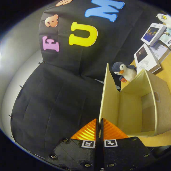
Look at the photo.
Work out whether the storage box at x=162, y=111 or the point at x=158, y=123 is the more distant one.
=> the storage box at x=162, y=111
Tell me how far into the scene the point at x=96, y=60 sits, measured from the camera.
=> 0.910 metres
depth check: the point at x=90, y=77 vs the point at x=131, y=60, which is farther
=> the point at x=90, y=77
Could you estimate how far the point at x=77, y=101 is from the camera?
=> 0.983 metres
Determine the distance from the storage box at x=162, y=111 to the point at x=51, y=40.
=> 1.228 metres
Tell me the distance from the viewpoint to the point at x=49, y=107.
=> 0.864 metres
what depth is the point at x=51, y=40 at
=> 0.797 metres
Can you estimate how far the point at x=131, y=60 is from the point at x=49, y=107?
=> 1.155 metres
